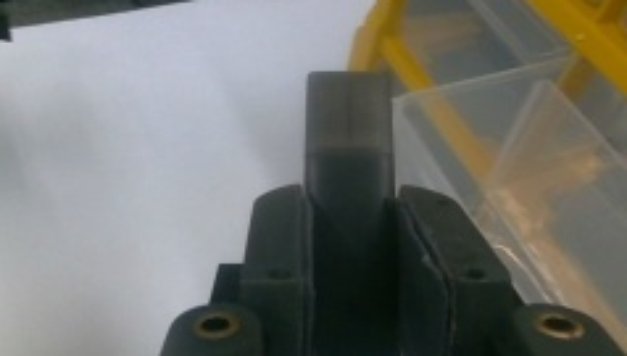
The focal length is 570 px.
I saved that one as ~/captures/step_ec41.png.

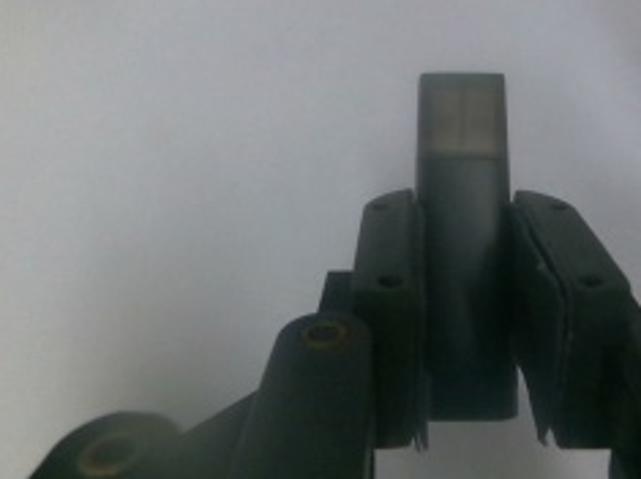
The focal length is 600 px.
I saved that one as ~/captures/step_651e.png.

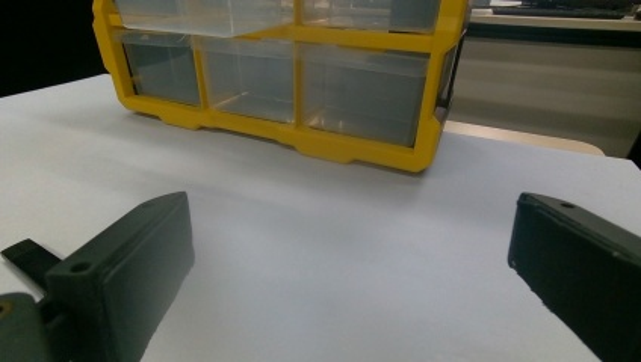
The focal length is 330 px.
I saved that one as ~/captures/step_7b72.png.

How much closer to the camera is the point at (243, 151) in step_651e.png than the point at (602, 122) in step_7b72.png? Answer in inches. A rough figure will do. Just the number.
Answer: 39
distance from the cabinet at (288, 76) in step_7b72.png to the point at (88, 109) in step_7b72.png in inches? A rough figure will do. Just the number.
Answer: 12
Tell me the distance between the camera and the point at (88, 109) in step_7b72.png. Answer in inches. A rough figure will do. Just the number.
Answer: 17
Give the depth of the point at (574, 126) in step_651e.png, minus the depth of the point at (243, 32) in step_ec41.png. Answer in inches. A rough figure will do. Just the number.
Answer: -15
